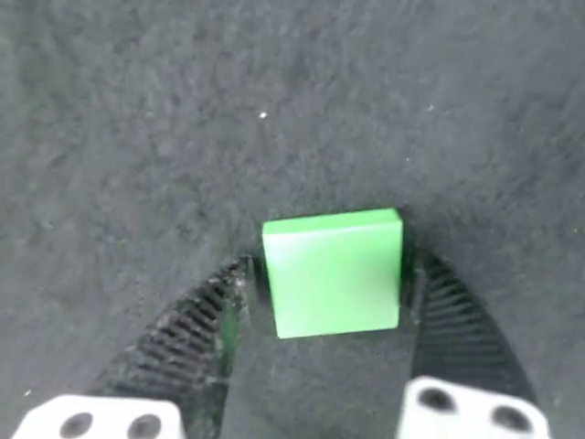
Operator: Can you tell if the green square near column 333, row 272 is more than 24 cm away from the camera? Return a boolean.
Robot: False
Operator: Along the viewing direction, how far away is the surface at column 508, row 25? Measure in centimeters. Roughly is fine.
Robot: About 10 cm.
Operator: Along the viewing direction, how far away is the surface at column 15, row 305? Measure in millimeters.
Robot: Its depth is about 127 mm.
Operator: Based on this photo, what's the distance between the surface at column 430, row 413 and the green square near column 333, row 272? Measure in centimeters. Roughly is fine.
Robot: It's about 5 cm.
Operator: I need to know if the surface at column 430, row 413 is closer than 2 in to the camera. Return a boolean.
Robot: False
